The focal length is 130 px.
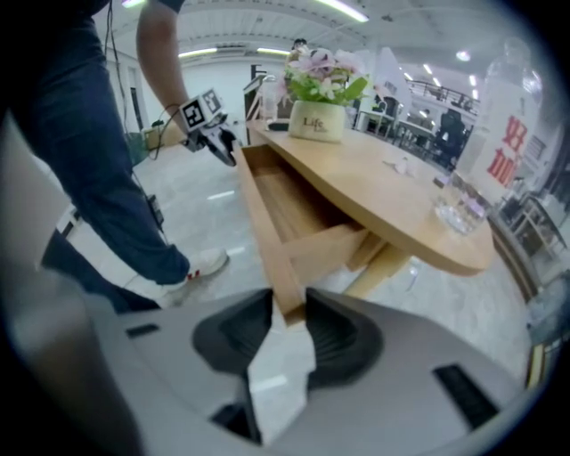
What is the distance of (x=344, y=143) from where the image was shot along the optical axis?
27.2 centimetres

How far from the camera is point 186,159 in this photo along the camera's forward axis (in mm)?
1508

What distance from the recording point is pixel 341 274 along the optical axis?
1.762 ft

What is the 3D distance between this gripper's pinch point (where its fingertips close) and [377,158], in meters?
0.281

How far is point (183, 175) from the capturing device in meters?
1.163

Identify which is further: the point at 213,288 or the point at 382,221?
the point at 213,288

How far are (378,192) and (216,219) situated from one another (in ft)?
2.644

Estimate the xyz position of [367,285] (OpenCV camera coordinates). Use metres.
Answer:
(0.140, 0.108, 0.205)

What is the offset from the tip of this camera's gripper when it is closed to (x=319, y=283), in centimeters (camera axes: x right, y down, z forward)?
(13.1, 18.5, 39.9)

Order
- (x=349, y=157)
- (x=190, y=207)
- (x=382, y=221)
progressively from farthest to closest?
(x=190, y=207)
(x=349, y=157)
(x=382, y=221)

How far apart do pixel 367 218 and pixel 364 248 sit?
8.4cm

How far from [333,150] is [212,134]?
284mm

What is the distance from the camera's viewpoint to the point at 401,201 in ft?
0.373

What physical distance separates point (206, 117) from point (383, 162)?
1.203ft

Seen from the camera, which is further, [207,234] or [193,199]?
[193,199]

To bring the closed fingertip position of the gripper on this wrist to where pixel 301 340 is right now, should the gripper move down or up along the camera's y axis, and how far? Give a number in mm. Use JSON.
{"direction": "down", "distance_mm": 337}

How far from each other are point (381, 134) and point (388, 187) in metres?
3.921

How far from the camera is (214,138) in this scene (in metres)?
0.266

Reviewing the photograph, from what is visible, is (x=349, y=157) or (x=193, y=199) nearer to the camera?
(x=349, y=157)

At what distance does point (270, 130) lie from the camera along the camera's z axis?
333mm

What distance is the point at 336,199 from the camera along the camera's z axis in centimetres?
12.4

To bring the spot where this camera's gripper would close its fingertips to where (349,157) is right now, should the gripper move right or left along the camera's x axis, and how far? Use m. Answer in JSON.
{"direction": "right", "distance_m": 0.107}

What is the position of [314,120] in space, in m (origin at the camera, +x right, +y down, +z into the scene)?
(0.054, -0.216, 0.233)

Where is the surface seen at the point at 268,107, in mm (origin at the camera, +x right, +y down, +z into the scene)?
(-86, -500, 457)

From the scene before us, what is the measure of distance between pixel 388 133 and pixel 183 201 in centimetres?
421.2

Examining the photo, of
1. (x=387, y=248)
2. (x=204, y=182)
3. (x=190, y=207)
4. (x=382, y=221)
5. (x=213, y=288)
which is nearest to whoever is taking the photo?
(x=382, y=221)

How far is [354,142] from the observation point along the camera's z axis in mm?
297
